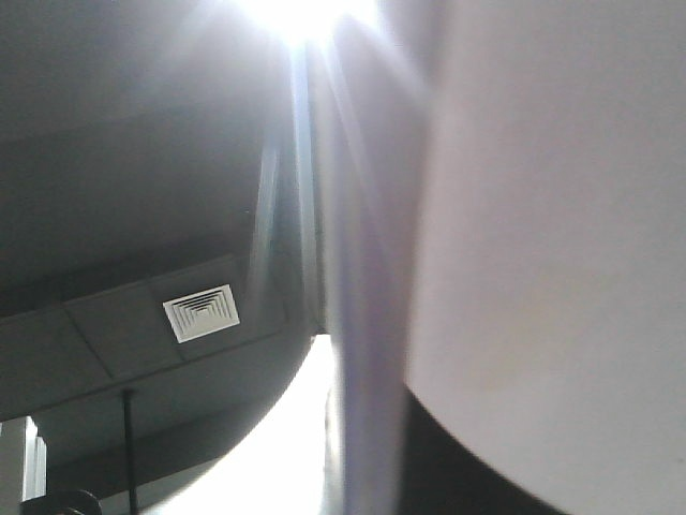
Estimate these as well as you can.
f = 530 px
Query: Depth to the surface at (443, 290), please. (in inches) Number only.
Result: 4.8
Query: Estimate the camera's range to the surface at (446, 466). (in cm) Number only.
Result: 7.0
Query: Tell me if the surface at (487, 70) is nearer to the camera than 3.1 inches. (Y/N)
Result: N
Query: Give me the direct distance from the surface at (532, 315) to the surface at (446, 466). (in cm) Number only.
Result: 5.4
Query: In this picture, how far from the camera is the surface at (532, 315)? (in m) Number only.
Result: 0.115
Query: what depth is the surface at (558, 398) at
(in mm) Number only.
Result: 116
